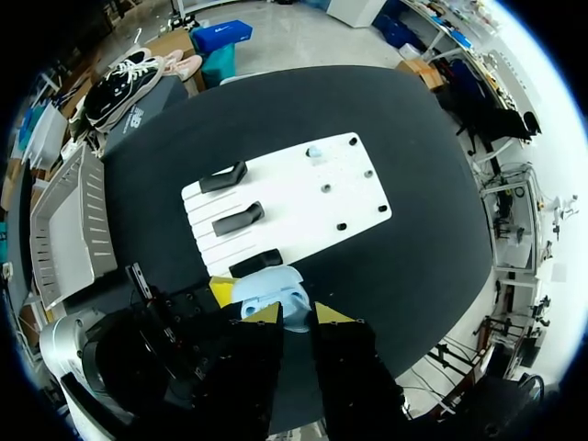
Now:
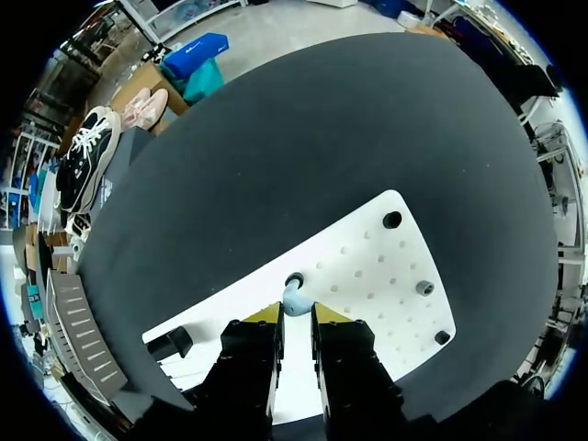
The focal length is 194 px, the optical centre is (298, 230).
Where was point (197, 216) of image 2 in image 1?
[261, 122]
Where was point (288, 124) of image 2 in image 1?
[313, 98]
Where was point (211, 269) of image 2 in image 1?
[264, 145]
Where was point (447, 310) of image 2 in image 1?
[383, 195]
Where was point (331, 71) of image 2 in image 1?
[336, 81]
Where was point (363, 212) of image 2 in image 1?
[341, 136]
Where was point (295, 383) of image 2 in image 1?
[299, 216]
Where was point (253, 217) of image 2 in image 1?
[292, 128]
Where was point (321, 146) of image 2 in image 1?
[326, 111]
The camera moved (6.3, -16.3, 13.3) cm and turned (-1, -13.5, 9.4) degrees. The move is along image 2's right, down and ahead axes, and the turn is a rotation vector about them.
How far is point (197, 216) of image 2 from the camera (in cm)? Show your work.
In image 1: (261, 122)
Lens distortion: too large to triangulate
Depth ~ 14.9 cm
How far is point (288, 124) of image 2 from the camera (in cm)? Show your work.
In image 1: (313, 98)
Lens distortion: too large to triangulate
Depth ~ 14.6 cm
